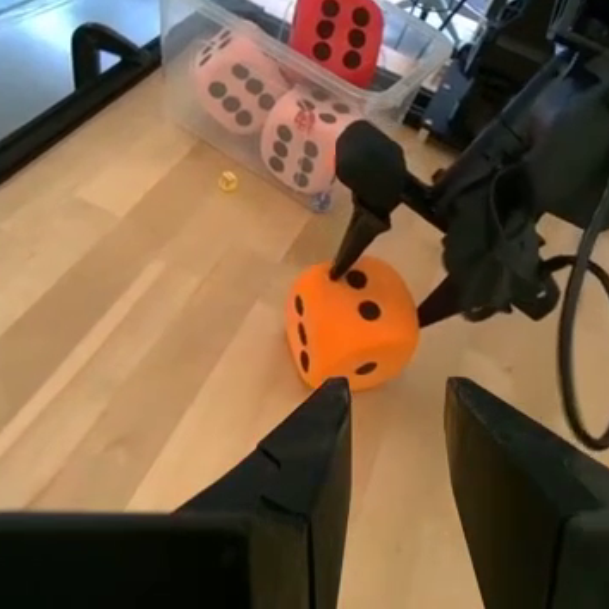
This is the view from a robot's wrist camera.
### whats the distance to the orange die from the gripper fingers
27.1 cm

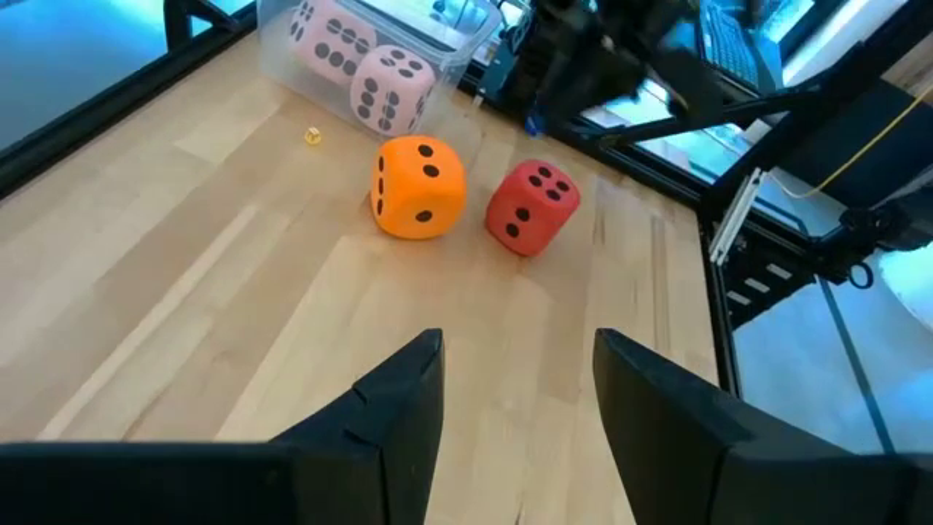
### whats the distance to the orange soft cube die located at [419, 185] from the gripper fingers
35.8 cm

